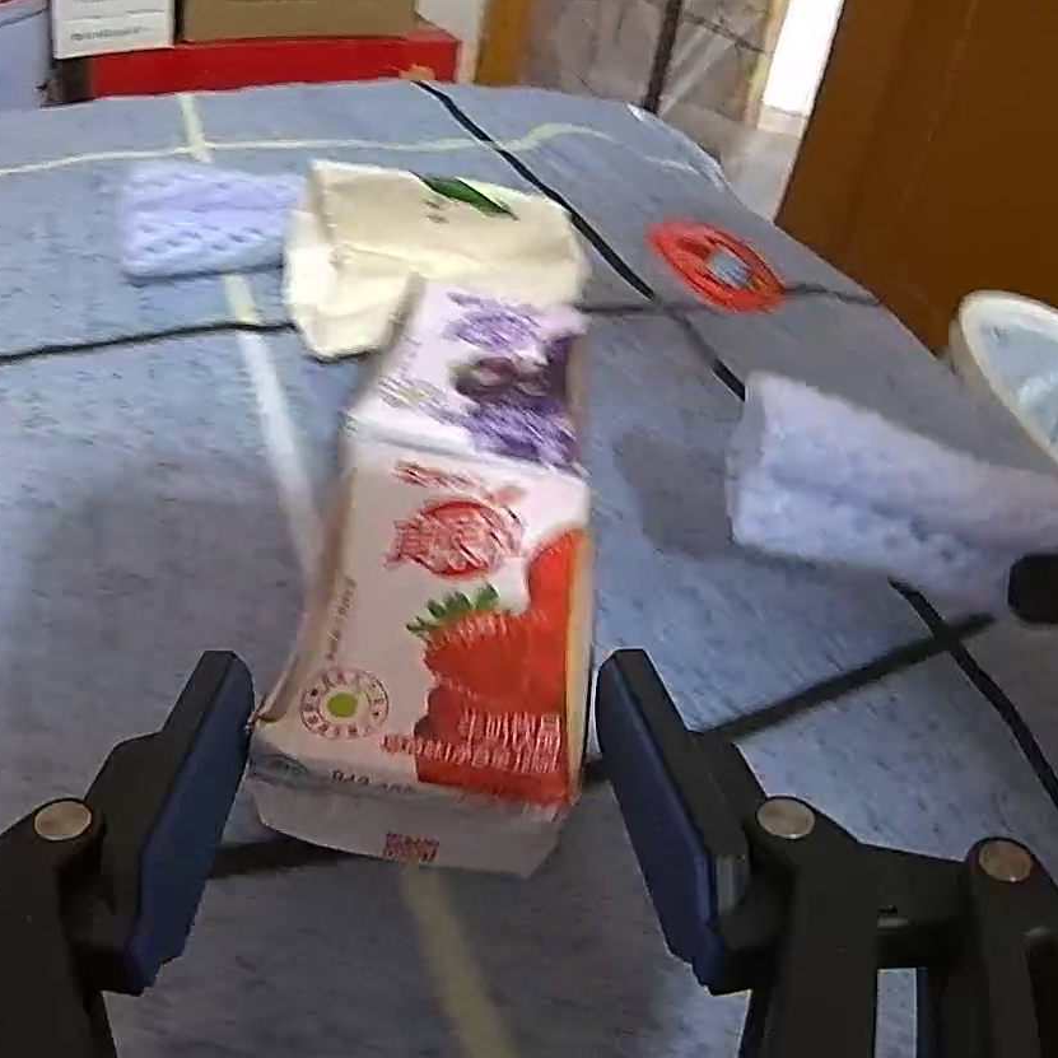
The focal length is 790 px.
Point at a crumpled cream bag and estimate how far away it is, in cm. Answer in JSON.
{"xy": [425, 245], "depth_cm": 24.7}
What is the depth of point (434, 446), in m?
0.161
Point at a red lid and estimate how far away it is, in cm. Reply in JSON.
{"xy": [718, 265], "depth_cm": 23.4}
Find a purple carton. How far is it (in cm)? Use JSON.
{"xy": [514, 372], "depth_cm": 18.7}
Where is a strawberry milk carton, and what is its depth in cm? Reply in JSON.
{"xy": [439, 655], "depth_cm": 12.5}
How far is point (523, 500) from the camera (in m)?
0.152
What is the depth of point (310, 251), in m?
0.245
